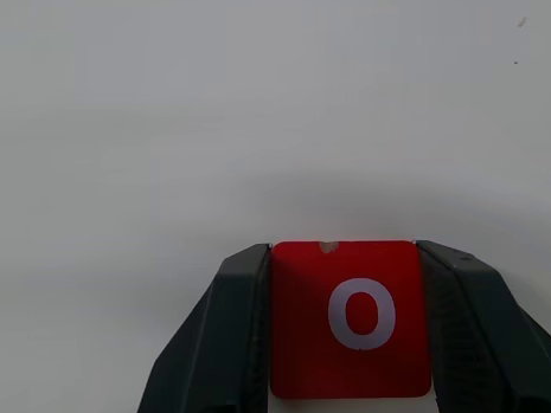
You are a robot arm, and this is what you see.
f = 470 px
Of pixel [491, 336] and pixel [420, 385], the one with the larger depth is pixel [420, 385].
The depth of pixel [414, 394] is 87 mm.
From the look of it, pixel [257, 322] is 70 mm from the camera.
Of pixel [186, 324] and pixel [276, 225], the lower depth value goes to pixel [186, 324].
From where the picture was taken, pixel [273, 271] is about 93 mm away.
